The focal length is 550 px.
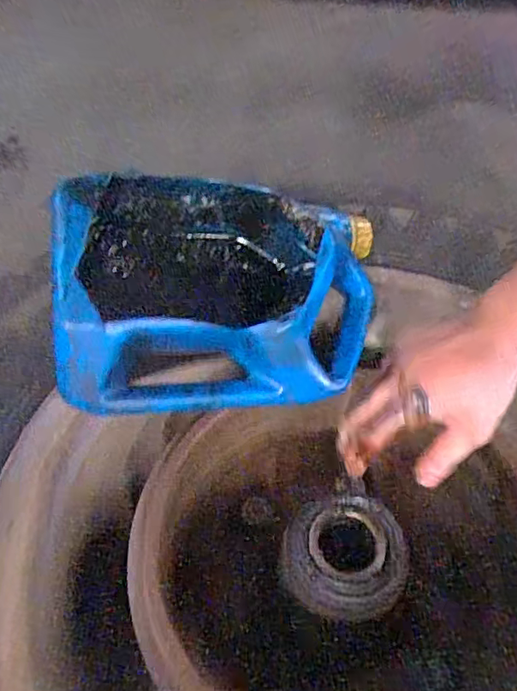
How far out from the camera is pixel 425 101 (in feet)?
5.066

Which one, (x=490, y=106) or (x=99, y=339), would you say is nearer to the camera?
(x=99, y=339)

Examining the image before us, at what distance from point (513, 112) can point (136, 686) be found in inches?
67.33

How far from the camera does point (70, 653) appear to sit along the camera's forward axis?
0.399 meters

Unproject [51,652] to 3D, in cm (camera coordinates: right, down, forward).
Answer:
(-14.9, 22.1, 39.5)

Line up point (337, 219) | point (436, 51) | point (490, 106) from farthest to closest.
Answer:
point (490, 106) → point (436, 51) → point (337, 219)

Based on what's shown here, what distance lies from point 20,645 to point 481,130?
5.571 ft

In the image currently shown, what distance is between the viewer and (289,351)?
50.3 cm

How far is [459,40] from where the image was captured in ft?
4.717

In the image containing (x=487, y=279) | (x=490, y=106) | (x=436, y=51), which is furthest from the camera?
(x=490, y=106)

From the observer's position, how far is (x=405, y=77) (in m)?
1.473

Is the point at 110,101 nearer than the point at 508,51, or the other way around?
the point at 110,101

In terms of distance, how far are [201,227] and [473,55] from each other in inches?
50.55

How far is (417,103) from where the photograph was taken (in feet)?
4.980

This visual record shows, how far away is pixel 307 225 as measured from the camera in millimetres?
504

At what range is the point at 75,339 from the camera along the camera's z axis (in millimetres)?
434

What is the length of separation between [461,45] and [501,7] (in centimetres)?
12.2

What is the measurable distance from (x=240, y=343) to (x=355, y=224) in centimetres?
18.6

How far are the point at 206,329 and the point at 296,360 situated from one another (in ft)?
0.323

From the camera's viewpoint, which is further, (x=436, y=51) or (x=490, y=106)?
(x=490, y=106)

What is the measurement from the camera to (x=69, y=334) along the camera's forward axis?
43.2cm

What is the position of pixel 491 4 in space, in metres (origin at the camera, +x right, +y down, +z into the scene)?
(0.594, -0.866, 1.394)

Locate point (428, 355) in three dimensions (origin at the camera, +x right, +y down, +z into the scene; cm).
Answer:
(19.3, 1.1, 62.3)
